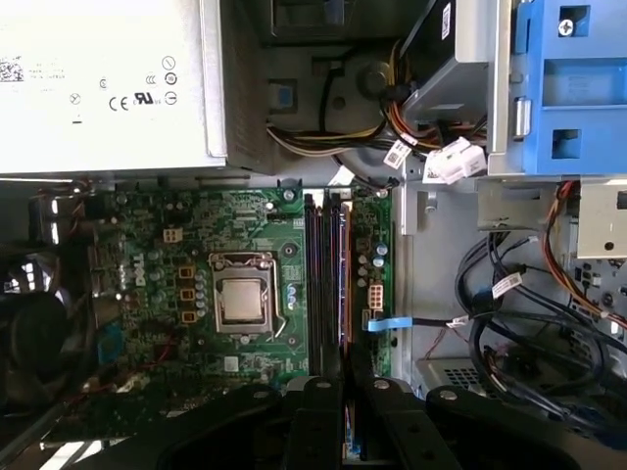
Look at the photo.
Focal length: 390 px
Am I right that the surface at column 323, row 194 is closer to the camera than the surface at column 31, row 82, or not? no
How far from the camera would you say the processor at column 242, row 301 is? 31 cm
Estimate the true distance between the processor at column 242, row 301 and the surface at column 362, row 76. 20 cm
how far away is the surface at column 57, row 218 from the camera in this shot 27 cm
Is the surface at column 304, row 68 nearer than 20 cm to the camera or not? no
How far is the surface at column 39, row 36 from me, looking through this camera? 15 cm
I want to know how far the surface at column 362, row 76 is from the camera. 30 cm
